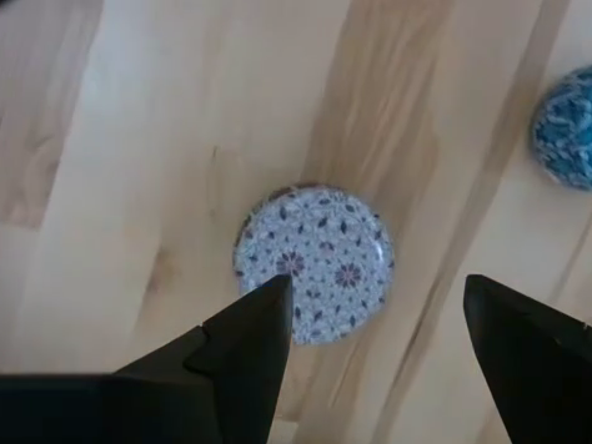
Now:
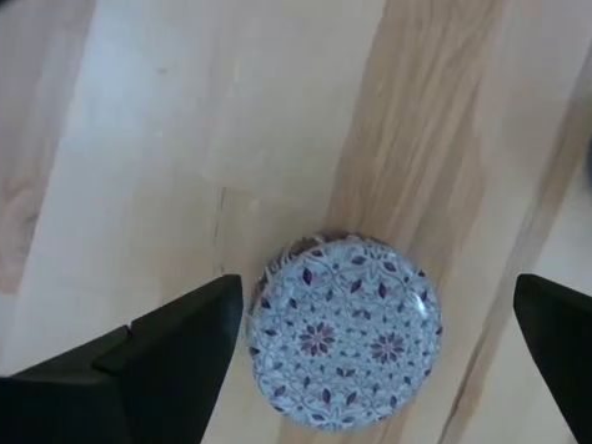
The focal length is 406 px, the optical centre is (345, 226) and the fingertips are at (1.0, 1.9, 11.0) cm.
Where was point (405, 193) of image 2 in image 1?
[370, 153]
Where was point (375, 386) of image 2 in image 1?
[337, 307]
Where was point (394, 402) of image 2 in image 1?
[353, 321]
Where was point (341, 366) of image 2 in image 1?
[310, 288]
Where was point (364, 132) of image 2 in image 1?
[336, 99]
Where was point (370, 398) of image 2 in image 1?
[333, 317]
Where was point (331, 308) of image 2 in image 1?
[302, 240]
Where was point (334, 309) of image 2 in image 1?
[304, 241]
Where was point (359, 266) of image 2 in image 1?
[325, 206]
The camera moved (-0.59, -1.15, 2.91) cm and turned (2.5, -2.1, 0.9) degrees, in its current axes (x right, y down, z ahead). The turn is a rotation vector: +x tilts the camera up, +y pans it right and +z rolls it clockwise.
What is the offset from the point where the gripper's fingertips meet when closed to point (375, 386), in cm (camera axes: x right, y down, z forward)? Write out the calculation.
Match in image 1: (337, 307)
Lens distortion: small
Without the rotation = (337, 307) rotated by (-2.5, 2.1, -0.9) degrees = (353, 326)
Disparity in y = 326 - 386 = -60 px
Pixels from centre = 326 - 226 = 100 px
Depth = (focal length · move down - pixels from centre · move ahead) / disparity = (406 · (-1.15) - 100 · 2.91) / (-60) = (-466.9 - 291) / (-60) = -757.9 / (-60) = 12.6 cm
Right of the camera = (x - centre x) · depth / focal length = (375 - 345) · 12.6 / 406 = 0.9 cm
Down from the camera = (y - centre y) · depth / focal length = (386 - 226) · 12.6 / 406 = 5.0 cm
From the fingertips = (right, down, depth) - fingertips = (0.9, 5.0, 12.6) - (1.0, 1.9, 11.0) = (-0.1, 3.1, 1.6) cm
Between the fingers? no
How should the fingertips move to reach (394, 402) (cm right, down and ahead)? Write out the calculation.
Match in image 1: (353, 321)
Lens distortion: small
Without the rotation = (353, 321) rotated by (-2.5, 2.1, -0.9) degrees = (370, 340)
Disparity in y = 340 - 402 = -62 px
Pixels from centre = 340 - 226 = 114 px
Depth = (focal length · move down - pixels from centre · move ahead) / disparity = (406 · (-1.15) - 114 · 2.91) / (-62) = (-466.9 - 331.74) / (-62) = -798.64 / (-62) = 12.9 cm
Right of the camera = (x - centre x) · depth / focal length = (394 - 345) · 12.9 / 406 = 1.6 cm
Down from the camera = (y - centre y) · depth / focal length = (402 - 226) · 12.9 / 406 = 5.6 cm
From the fingertips = (right, down, depth) - fingertips = (1.6, 5.6, 12.9) - (1.0, 1.9, 11.0) = (0.6, 3.7, 1.9) cm
Between the fingers? no
